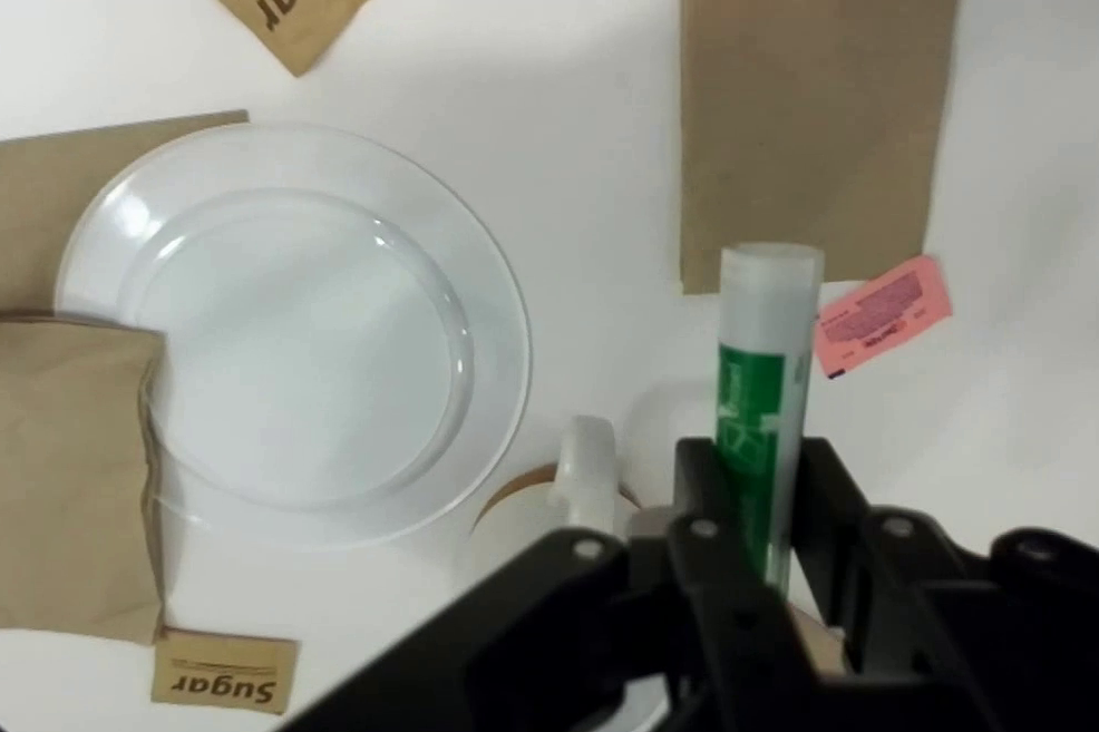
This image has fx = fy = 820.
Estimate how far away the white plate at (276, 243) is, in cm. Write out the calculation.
Real size ~ 18.7 cm
Edge pixels: (198, 133), (414, 527)
Apparent size = sqrt((414 - 198)**2 + (527 - 133)**2) = 449 px
Distance = focal length * real size / apparent size = 820 * 18.7 / 449 = 34.2 cm
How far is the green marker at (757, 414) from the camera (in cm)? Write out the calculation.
Real size ~ 1.6 cm
Edge pixels: (717, 411), (802, 419)
Apparent size = sqrt((802 - 717)**2 + (419 - 411)**2) = 85 px
Distance = focal length * real size / apparent size = 820 * 1.6 / 85 = 15.4 cm
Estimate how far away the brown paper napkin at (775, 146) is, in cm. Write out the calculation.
Real size ~ 10.5 cm
Edge pixels: (683, 146), (935, 146)
Apparent size = 935 - 683 = 252 px
Distance = focal length * real size / apparent size = 820 * 10.5 / 252 = 34.2 cm
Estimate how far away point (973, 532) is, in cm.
41.5
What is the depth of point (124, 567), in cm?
37.5
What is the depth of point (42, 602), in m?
0.38
